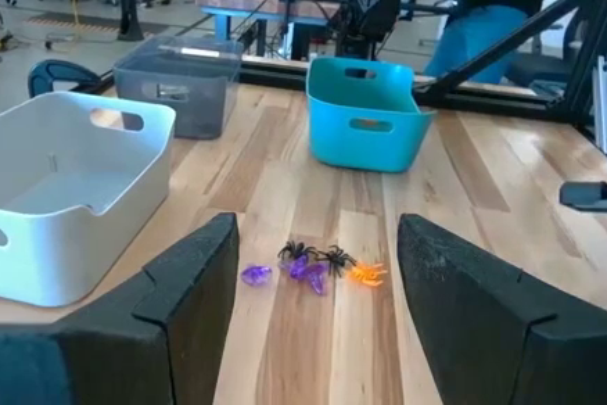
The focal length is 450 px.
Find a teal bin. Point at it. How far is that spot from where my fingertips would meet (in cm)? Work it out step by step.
Where the fingertips would meet: at (323, 238), depth ~ 11.0 cm
Teal bin: at (369, 125), depth ~ 51.4 cm
Ahead = object depth - fingertip depth = 51.4 - 11.0 = 40.4 cm
Right of the fingertips ~ 9.0 cm
Down from the fingertips ~ -5.8 cm
Total distance = sqrt(ahead**2 + right**2 + down**2) = sqrt(40.4**2 + 9.0**2 + (-5.8)**2) = 41.8 cm
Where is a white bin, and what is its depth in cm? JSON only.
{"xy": [24, 201], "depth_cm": 40.5}
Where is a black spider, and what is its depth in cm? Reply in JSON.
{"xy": [338, 260], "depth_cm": 37.0}
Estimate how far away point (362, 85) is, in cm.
65.2
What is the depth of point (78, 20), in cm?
465.7
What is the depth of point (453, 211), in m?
0.454
